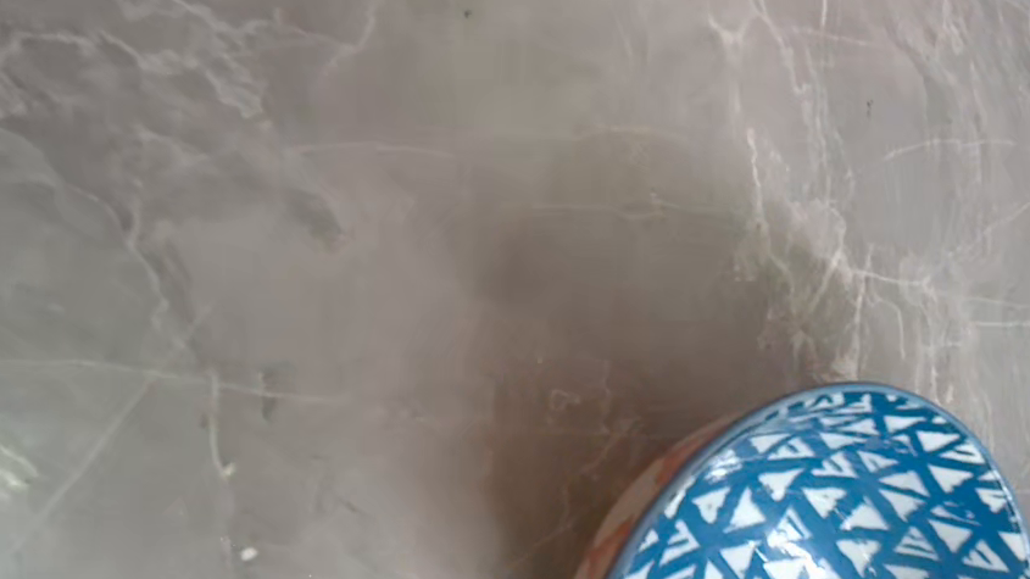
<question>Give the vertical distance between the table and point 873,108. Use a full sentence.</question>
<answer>Relative to the table, the height of point 873,108 is 0mm.</answer>
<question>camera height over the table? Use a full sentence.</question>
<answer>The lens's height over the table is 178mm.</answer>
